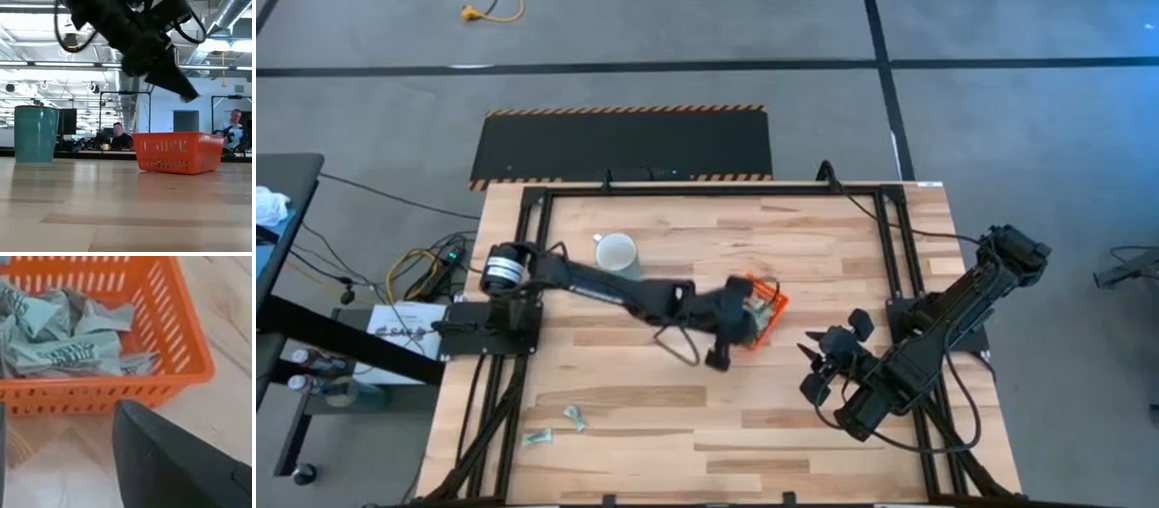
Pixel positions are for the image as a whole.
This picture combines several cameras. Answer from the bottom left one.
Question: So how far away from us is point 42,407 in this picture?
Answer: 27.6 cm

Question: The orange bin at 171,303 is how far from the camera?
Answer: 29.5 cm

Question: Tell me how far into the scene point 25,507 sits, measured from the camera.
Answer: 25.9 cm

